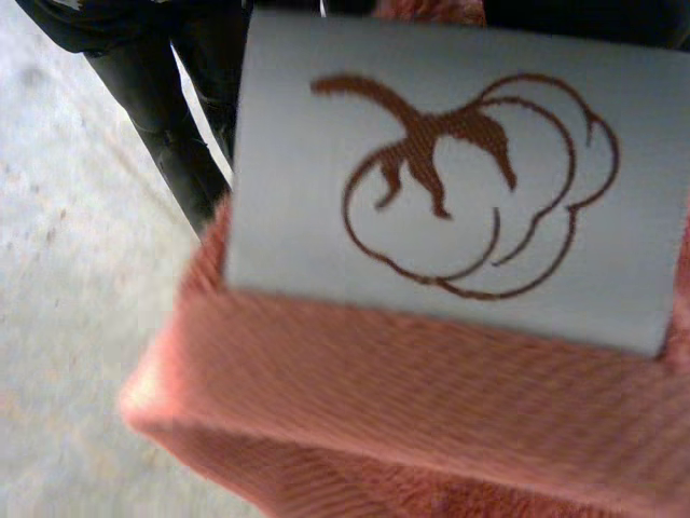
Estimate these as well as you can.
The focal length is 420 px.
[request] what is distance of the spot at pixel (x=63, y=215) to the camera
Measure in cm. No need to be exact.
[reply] 68
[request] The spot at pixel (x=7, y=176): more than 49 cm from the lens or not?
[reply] yep
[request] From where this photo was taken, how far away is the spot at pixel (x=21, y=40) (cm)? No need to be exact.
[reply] 75
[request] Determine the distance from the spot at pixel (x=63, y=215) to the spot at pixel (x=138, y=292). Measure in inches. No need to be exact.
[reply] 7
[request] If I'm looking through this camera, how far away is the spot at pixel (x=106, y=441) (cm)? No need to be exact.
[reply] 60
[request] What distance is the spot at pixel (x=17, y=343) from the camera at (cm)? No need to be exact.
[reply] 61
